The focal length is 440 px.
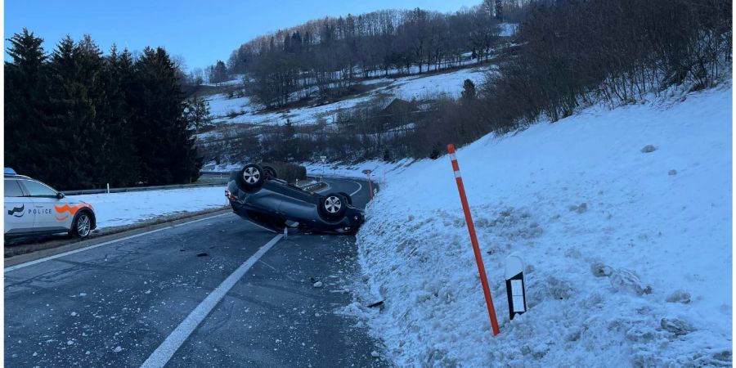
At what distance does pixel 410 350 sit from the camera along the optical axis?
420cm

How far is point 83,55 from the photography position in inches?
1297

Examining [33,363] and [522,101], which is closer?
[33,363]

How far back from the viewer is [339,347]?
14.4 ft

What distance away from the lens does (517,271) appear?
3.53 meters

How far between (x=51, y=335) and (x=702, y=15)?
12.8 m

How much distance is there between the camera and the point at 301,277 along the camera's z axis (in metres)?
6.98

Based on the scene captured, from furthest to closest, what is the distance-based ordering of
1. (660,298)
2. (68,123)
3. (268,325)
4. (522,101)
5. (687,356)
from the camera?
(68,123), (522,101), (268,325), (660,298), (687,356)

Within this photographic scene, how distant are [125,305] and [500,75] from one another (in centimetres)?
1944

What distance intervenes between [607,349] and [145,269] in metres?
6.85

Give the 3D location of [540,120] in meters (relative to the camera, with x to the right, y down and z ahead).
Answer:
(6.81, -2.51, 17.20)

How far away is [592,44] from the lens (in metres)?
13.4

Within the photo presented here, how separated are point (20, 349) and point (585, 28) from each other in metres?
15.5

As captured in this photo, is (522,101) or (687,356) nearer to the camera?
(687,356)

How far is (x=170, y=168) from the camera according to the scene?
38.3m

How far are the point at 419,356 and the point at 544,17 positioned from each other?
622 inches

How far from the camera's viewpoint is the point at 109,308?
5.28 meters

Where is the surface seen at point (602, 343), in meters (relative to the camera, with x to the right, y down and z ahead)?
(1.67, 1.14, 3.11)

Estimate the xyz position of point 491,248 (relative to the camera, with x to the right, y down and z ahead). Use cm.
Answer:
(162, 84, 571)

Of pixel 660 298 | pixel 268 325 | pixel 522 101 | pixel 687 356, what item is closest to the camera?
pixel 687 356

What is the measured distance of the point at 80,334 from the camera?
4.50 metres

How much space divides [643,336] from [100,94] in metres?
37.8

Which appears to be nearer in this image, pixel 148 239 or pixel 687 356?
pixel 687 356
